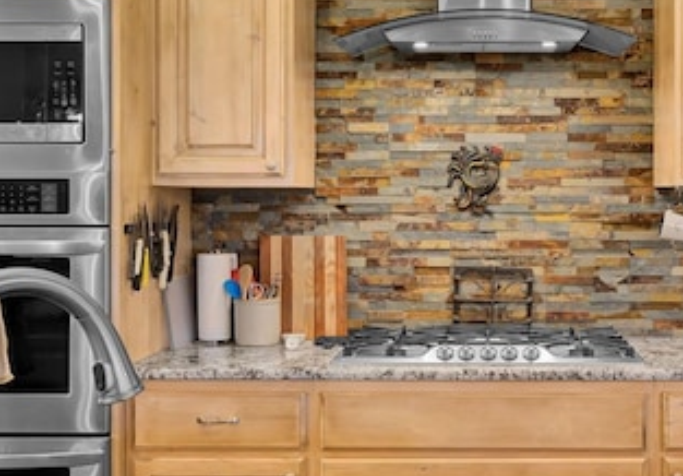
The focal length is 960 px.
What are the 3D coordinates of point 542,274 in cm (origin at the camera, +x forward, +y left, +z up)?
(338, -72, -13)

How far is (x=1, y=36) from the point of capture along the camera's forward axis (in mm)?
2792

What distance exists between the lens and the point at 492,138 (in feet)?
11.1

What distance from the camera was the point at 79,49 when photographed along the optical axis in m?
2.77

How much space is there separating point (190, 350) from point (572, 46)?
5.31 feet

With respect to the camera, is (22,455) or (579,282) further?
(579,282)

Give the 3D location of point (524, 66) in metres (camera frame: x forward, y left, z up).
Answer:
(3.37, -0.65, 0.61)

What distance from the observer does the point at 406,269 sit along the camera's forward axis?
11.3 feet

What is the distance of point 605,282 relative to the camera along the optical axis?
11.0ft

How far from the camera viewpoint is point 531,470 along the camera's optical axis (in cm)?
269

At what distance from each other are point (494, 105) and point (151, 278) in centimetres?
133

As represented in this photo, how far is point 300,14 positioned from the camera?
10.3 feet

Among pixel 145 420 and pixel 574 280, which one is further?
pixel 574 280

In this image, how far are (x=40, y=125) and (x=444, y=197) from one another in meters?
1.39

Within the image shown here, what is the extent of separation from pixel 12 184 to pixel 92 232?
26 centimetres

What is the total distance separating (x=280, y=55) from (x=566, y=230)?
118 cm

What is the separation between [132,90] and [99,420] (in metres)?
0.95

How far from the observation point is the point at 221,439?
2.78 metres

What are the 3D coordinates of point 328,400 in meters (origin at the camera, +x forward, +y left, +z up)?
(2.76, 0.03, -0.47)

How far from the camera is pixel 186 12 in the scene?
304cm

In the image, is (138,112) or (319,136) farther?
(319,136)
